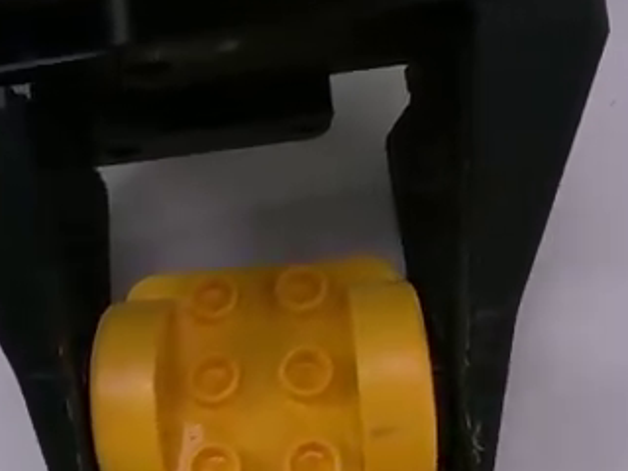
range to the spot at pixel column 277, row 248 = 7 inches
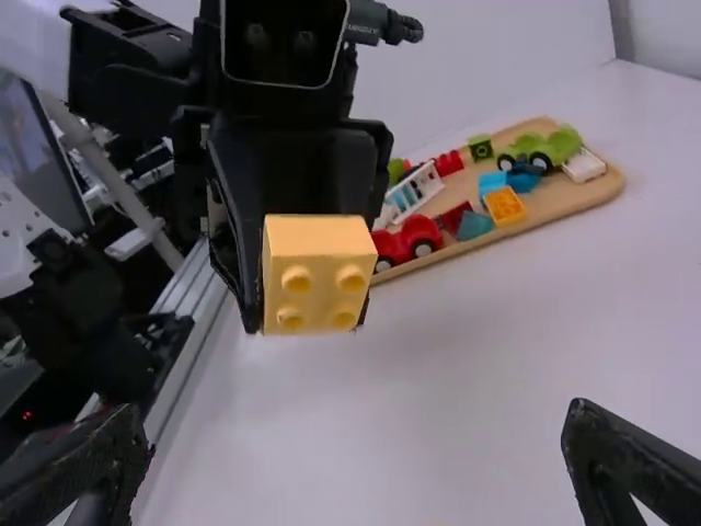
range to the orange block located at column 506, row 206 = 18 inches
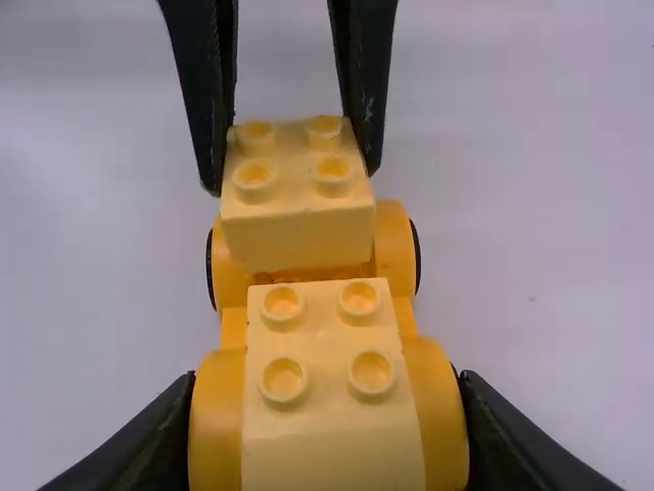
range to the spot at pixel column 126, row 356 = 5 inches
